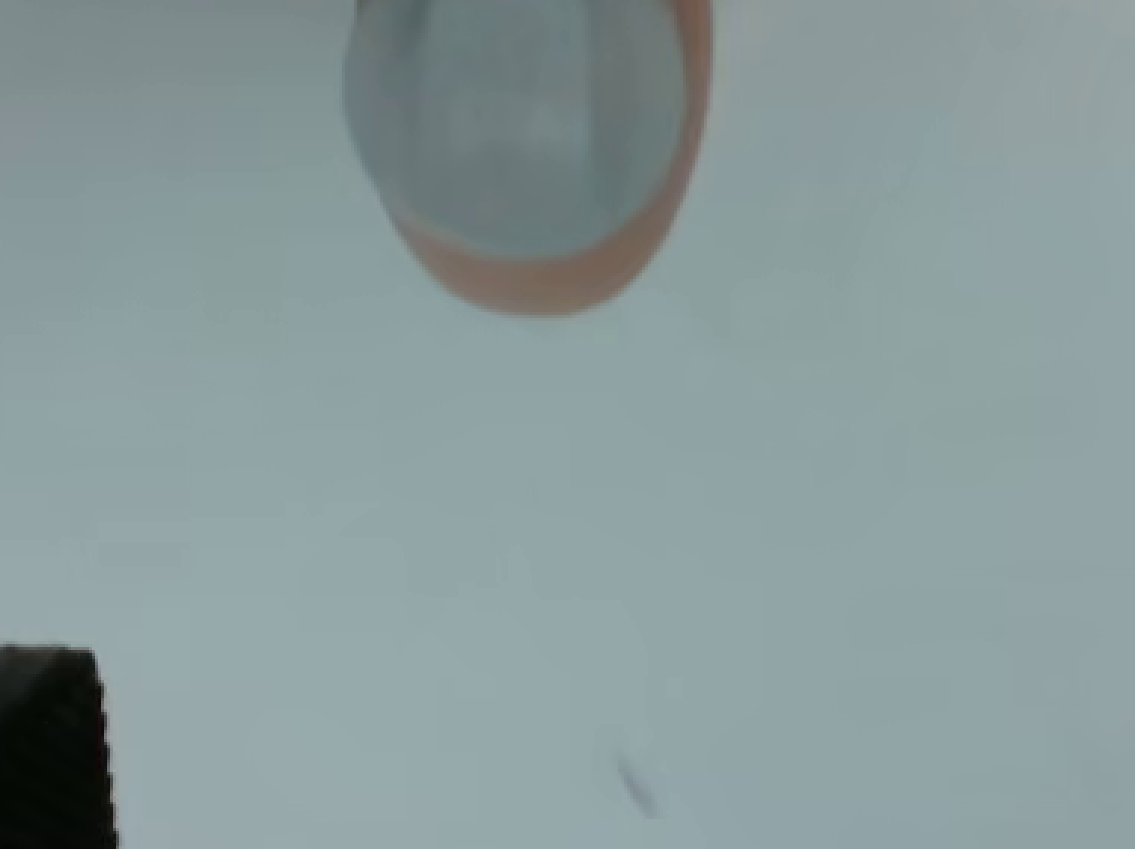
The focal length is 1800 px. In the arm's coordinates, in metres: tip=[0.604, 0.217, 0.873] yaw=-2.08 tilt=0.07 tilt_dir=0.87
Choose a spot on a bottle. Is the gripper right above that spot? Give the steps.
Bottle: pixel (527, 197)
Spot straight below the gripper: (671, 91)
Offset right in the picture ≈ -0.014 m
Offset up in the picture ≈ 0.012 m, ignoring height (the point only appears below the landing spot because of the viewpoint)
Picture right, in the arm's axes = (cos(yaw), sin(yaw)) = (cos(-2.08), sin(-2.08)) = (-0.487, -0.873)
Picture up, in the arm's axes = (-sin(yaw), cos(yaw)) = (0.873, -0.487)
Move = offset right × picture right + offset up × picture up = -0.014 × (-0.487, -0.873) + 0.012 × (0.873, -0.487) = (0.017, 0.006) m
New position = tip + move = (0.604, 0.217) + (0.017, 0.006) = (0.621, 0.223) m
Length of the move = √(0.017² + 0.006²) = 0.018 m
Lined up (within 0.02 m)? 0.018 < 0.02, so yes
